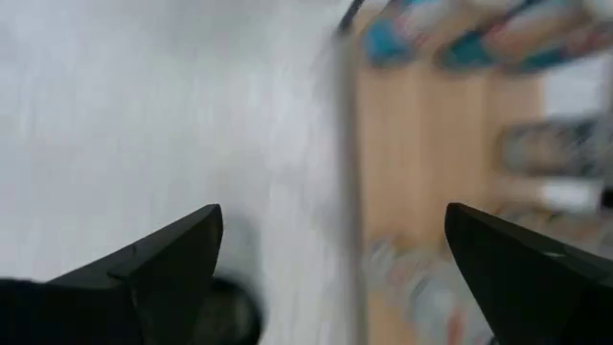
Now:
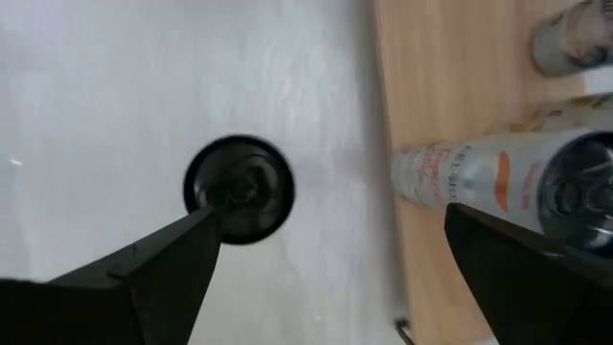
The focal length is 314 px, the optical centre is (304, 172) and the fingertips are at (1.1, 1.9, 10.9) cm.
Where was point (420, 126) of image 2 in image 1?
[393, 217]
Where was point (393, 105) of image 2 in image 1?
[369, 196]
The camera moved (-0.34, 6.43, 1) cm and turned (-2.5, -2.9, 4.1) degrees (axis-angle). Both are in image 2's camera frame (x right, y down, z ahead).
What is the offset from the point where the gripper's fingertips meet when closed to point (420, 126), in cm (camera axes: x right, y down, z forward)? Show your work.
Same point in image 1: (393, 217)
Lens distortion: small
Corrected for the turn = (393, 217) rotated by (2.5, 2.9, -4.1) degrees = (412, 197)
Disparity in y = 197 - 126 = 71 px
Pixels from centre = 197 - 172 = 25 px
Depth = (focal length * move down - pixels from centre * move ahead) / disparity = (314 * 6.43 - 25 * 1) / 71 = (2019.02 - 25) / 71 = 1994.02 / 71 = 28.1 cm
Right of the camera = (x - centre x) * depth / focal length = (420 - 304) * 28.1 / 314 = 10.4 cm
Down from the camera = (y - centre y) * depth / focal length = (126 - 172) * 28.1 / 314 = -4.1 cm
Offset = (right, down, depth) - fingertips = (10.4, -4.1, 28.1) - (1.1, 1.9, 10.9) = (9.3, -6.0, 17.2) cm
Between the fingers? no
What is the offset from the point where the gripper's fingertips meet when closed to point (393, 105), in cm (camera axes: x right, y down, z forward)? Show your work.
Same point in image 1: (369, 196)
Lens distortion: small
Corrected for the turn = (369, 196) rotated by (2.5, 2.9, -4.1) degrees = (387, 177)
Disparity in y = 177 - 105 = 72 px
Pixels from centre = 177 - 172 = 5 px
Depth = (focal length * move down - pixels from centre * move ahead) / disparity = (314 * 6.43 - 5 * 1) / 72 = (2019.02 - 5) / 72 = 2014.02 / 72 = 28.0 cm
Right of the camera = (x - centre x) * depth / focal length = (393 - 304) * 28.0 / 314 = 7.9 cm
Down from the camera = (y - centre y) * depth / focal length = (105 - 172) * 28.0 / 314 = -6.0 cm
Offset = (right, down, depth) - fingertips = (7.9, -6.0, 28.0) - (1.1, 1.9, 10.9) = (6.8, -7.9, 17.1) cm
Between the fingers? no
